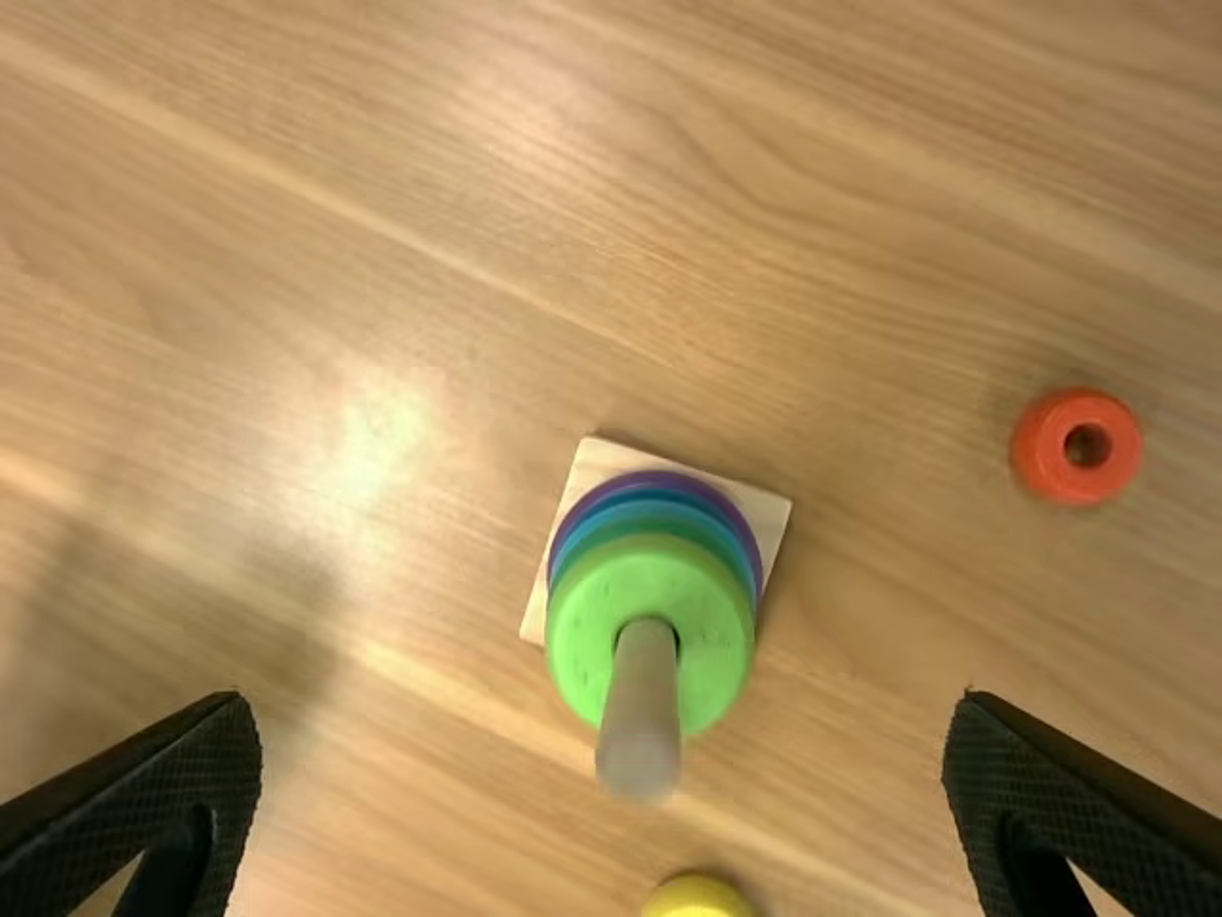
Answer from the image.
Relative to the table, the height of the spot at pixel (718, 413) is 0.0 cm.
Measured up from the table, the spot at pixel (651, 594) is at 11.8 cm.
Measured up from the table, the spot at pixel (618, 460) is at 2.0 cm.
